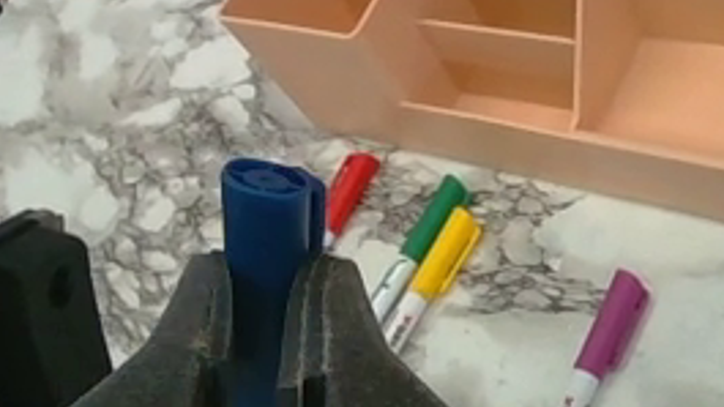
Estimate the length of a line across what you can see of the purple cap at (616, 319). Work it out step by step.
Physical size ≈ 3.9 cm
Opposite edges: (593, 375), (635, 277)
Apparent size = √((635 - 593)² + (375 - 277)²) = 107 px
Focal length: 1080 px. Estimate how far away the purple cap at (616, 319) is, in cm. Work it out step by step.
Depth = focal length · physical size / apparent size = 1080 · 3.9 / 107 = 39.4 cm
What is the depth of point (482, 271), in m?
0.442
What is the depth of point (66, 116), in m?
0.654
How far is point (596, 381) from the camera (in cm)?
38.4
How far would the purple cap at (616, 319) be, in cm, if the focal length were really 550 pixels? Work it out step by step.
Depth = focal length · physical size / apparent size = 550 · 3.9 / 107 = 20.0 cm
